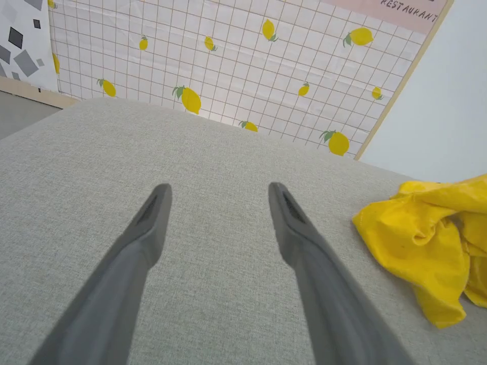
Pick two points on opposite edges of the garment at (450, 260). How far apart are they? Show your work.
Physical size ≈ 12.1 cm
Opposite edges: (442, 183), (458, 321)
Apparent size = √((458 − 442)² + (321 − 183)²) = 139 px
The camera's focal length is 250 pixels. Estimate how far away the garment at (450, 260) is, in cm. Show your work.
Depth = focal length × physical size ÷ apparent size = 250 × 12.1 ÷ 139 = 21.8 cm
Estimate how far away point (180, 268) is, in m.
0.198
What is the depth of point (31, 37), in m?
0.930
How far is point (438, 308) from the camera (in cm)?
19.3
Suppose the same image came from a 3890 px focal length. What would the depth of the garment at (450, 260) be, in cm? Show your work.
Depth = focal length × physical size ÷ apparent size = 3890 × 12.1 ÷ 139 = 338.6 cm
